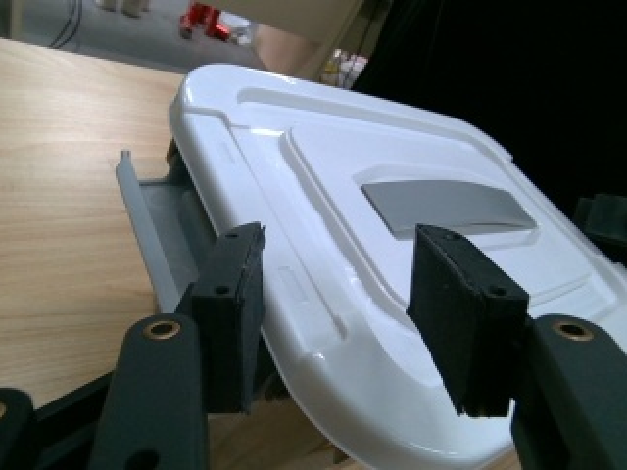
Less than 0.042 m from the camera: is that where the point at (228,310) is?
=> No
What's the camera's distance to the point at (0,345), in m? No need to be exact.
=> 0.19 m
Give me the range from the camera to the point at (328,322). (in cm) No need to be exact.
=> 10 cm
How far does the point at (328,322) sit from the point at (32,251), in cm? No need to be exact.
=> 20 cm
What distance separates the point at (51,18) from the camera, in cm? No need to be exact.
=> 154 cm
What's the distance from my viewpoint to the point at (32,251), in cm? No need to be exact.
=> 22 cm
